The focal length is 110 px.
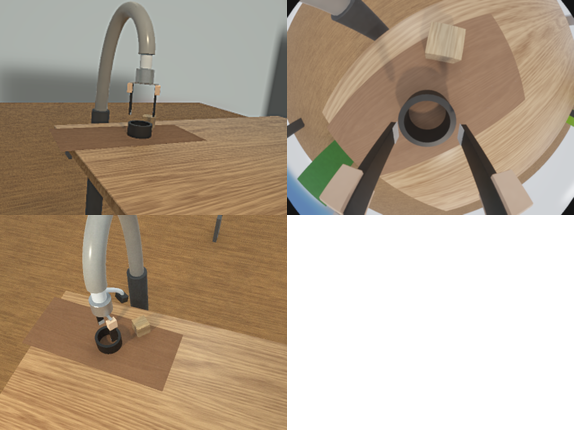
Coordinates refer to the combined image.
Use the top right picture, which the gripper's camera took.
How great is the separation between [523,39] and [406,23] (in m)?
0.294

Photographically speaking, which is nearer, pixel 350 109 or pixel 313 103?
pixel 350 109

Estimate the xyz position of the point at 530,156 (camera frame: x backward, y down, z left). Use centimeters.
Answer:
(-29.4, 22.8, -46.7)

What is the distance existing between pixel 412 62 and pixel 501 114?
236 millimetres

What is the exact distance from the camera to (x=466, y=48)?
0.573ft

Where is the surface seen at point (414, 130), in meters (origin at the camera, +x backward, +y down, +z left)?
(-0.200, 0.045, 0.032)

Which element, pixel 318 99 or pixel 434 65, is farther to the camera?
pixel 318 99

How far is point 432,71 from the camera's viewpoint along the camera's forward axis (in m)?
0.188

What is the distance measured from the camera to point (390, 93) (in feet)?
0.654

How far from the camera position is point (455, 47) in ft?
0.423

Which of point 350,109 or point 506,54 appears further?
point 350,109

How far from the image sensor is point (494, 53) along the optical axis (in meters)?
0.176

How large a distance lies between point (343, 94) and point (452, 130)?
0.863 feet

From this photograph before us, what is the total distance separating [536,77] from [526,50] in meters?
0.091

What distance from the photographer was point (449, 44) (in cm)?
12.7

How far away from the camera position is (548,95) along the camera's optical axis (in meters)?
0.206

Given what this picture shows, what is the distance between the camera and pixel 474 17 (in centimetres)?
15.1

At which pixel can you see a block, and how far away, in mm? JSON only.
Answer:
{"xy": [445, 42], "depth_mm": 127}
